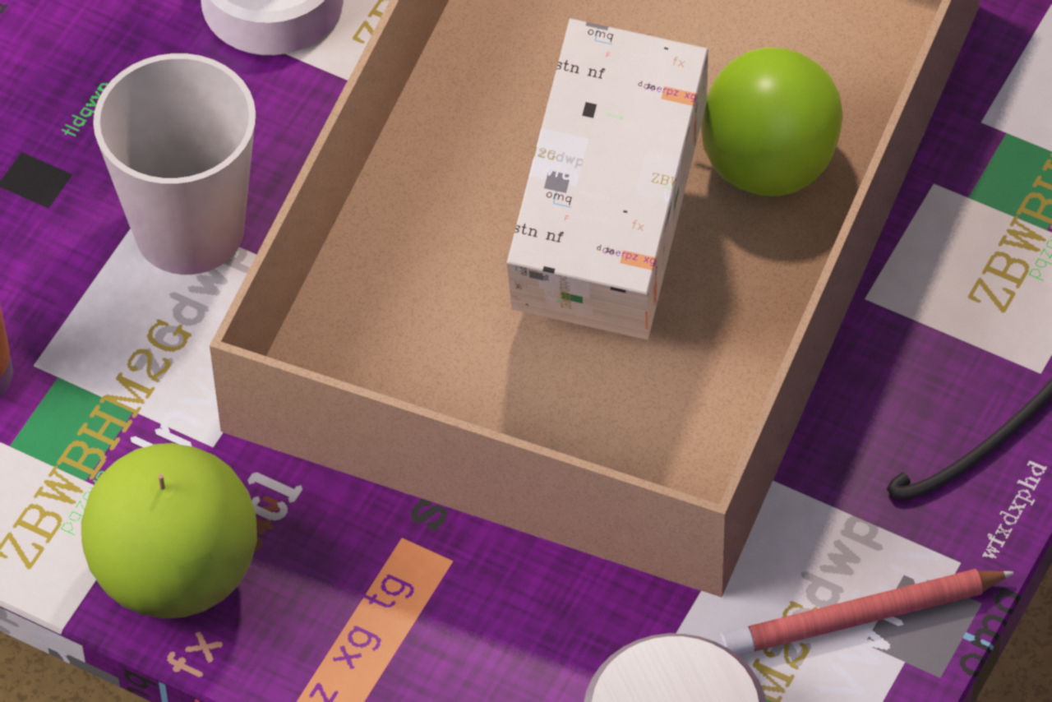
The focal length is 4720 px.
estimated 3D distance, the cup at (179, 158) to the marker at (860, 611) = 0.42 m
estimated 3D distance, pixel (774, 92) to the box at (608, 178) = 0.11 m
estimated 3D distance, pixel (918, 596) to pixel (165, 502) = 0.36 m
